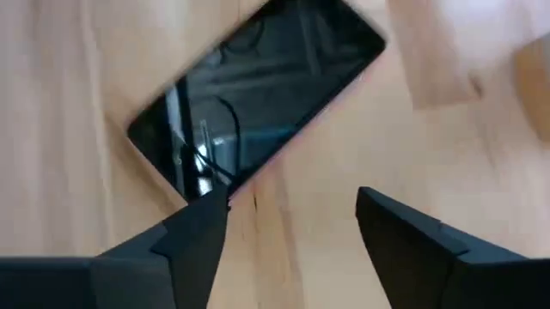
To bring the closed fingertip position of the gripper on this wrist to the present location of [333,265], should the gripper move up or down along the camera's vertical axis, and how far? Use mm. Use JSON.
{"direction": "down", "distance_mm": 44}

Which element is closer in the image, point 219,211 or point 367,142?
point 219,211

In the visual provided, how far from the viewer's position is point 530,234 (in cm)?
16.4

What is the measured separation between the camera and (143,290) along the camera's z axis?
49 millimetres

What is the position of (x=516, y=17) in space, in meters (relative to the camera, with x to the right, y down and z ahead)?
(0.157, -0.089, 0.179)

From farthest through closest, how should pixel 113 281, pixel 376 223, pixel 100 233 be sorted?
pixel 100 233 → pixel 376 223 → pixel 113 281

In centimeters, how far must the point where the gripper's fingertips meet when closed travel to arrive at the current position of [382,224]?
3.2

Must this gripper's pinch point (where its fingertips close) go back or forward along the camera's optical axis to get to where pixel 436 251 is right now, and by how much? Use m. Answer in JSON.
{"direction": "back", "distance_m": 0.046}

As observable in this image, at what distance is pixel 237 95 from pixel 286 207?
0.230 feet

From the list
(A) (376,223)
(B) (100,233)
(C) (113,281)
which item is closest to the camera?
(C) (113,281)

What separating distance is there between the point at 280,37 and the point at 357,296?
15.6 cm

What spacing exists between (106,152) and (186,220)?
110 mm

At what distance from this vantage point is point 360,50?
0.558 ft

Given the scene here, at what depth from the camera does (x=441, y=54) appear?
0.571 feet

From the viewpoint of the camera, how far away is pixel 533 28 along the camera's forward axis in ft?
0.59

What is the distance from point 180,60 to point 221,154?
0.06 m

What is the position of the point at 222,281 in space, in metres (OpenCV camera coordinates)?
(-0.028, 0.069, 0.154)

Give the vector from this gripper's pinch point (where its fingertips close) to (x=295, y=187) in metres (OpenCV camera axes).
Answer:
(0.002, 0.000, 0.052)

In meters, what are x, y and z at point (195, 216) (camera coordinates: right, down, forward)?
(-0.022, 0.017, 0.079)

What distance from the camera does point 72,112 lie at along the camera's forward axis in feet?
0.53

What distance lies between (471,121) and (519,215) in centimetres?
6.2

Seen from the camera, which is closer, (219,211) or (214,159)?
(219,211)

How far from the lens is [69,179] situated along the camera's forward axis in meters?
0.16

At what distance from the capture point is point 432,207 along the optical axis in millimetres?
163

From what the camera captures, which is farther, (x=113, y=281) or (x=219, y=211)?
(x=219, y=211)

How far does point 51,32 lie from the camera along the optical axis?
0.543ft

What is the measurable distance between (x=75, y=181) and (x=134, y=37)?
9.1 centimetres
